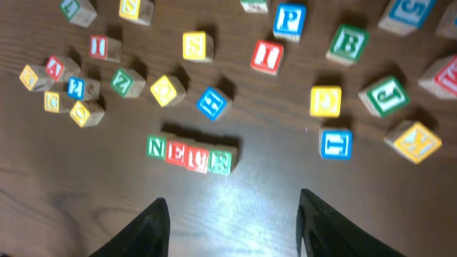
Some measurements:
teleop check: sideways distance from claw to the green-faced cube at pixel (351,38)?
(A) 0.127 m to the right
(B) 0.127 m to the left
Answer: A
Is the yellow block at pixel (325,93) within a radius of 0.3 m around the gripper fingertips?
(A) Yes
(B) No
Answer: A
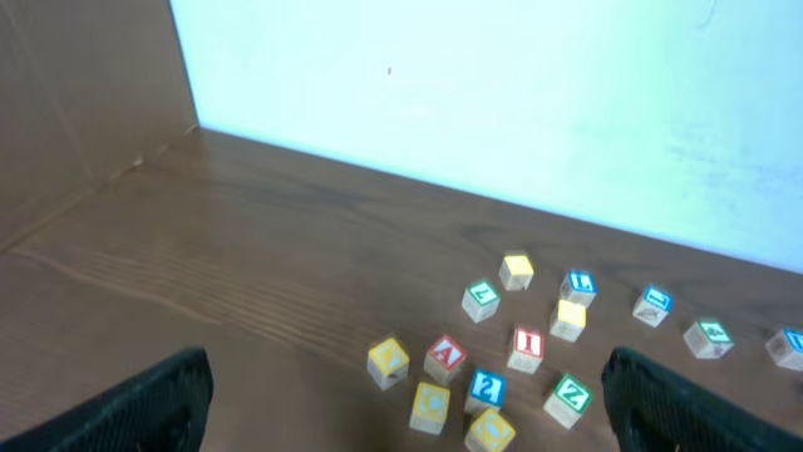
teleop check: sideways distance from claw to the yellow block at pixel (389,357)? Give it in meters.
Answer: 0.014 m to the left
